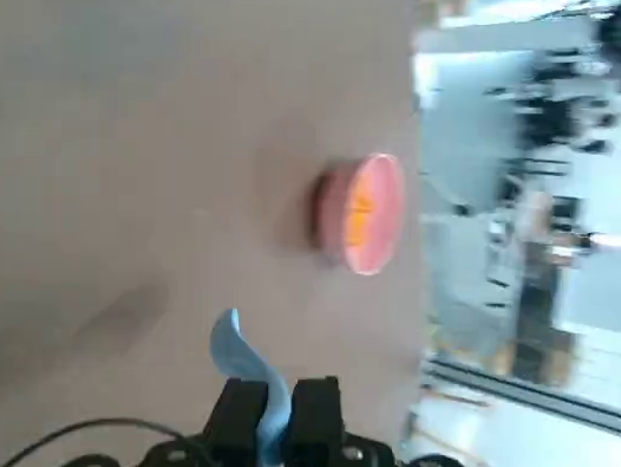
[request] Please tell me the depth of the surface at (557, 367) as seen from the camera.
[reply] 2.92 metres from the camera.
[request] The surface at (557, 443) — depth?
[reply] Close to 3.87 metres.
[request] Give the depth of the surface at (202, 7) relative to the camera.
[reply] The surface at (202, 7) sits about 0.33 metres away.
[request] Looking at this photo, what's the depth of the surface at (236, 187)?
[reply] 0.39 metres.
[request] What's the camera's distance to the surface at (520, 91)?
[reply] 2.26 metres.
[request] Which is the closer of the two, the surface at (79, 160) or the surface at (612, 448)?
[reply] Closer: the surface at (79, 160)
